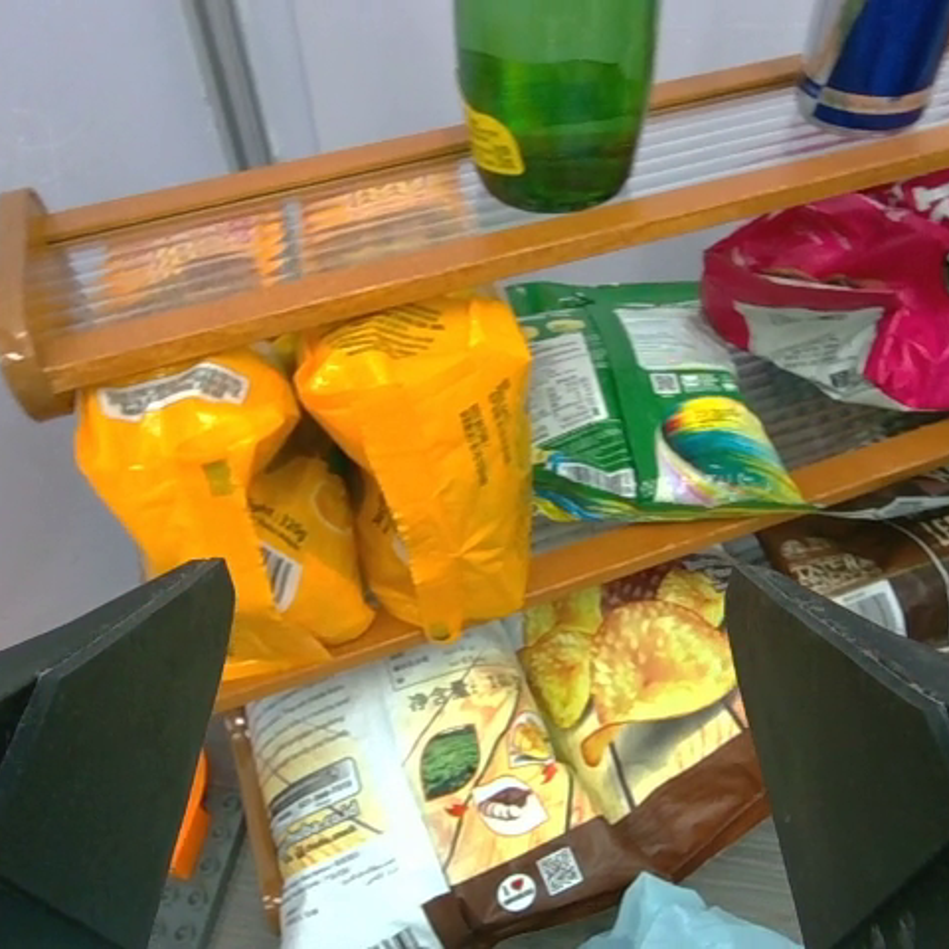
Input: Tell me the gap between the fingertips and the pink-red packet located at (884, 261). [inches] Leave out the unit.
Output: 15.0
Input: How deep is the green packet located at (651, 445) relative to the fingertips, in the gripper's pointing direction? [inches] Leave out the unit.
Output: 6.7
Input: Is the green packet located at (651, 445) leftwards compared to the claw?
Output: no
